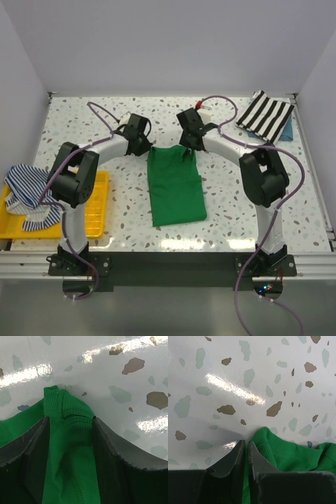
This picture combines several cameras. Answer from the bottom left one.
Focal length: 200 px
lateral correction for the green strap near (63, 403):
0.006 meters left
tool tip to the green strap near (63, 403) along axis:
0.023 meters
